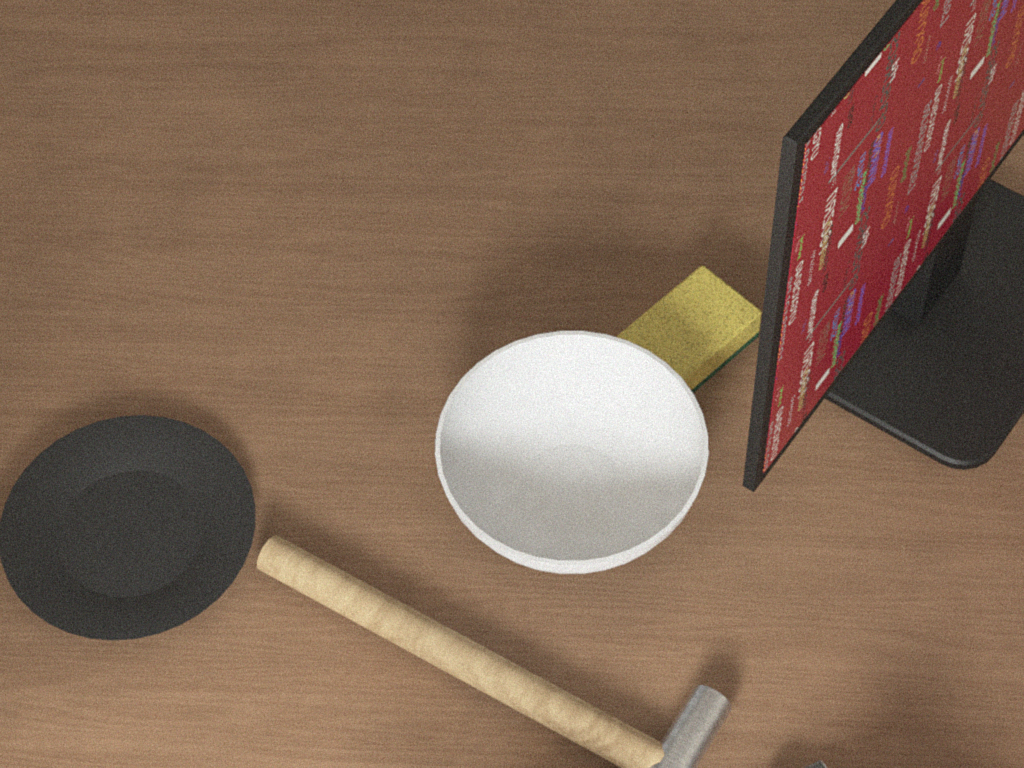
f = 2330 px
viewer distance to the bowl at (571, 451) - 1.54 meters
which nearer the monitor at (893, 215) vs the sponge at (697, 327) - the monitor
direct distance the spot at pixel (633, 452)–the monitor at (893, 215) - 0.29 meters
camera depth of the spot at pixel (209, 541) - 1.51 meters
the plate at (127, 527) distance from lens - 1.52 meters
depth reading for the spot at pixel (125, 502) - 1.53 meters
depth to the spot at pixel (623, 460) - 1.53 meters
